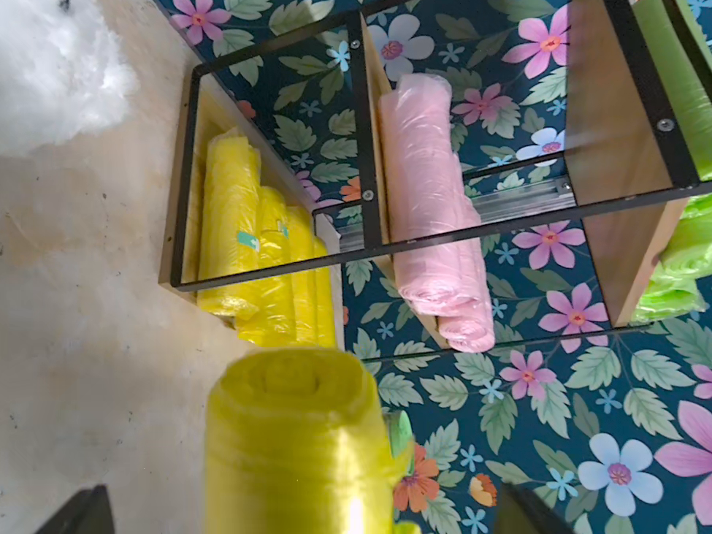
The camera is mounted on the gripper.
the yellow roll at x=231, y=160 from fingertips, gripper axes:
Left by 0.071 m, then down by 0.049 m, then forward by 0.344 m.
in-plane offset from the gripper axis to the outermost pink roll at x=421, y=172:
Right by 0.076 m, then down by 0.030 m.
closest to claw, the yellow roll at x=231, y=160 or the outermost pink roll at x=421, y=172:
The outermost pink roll.
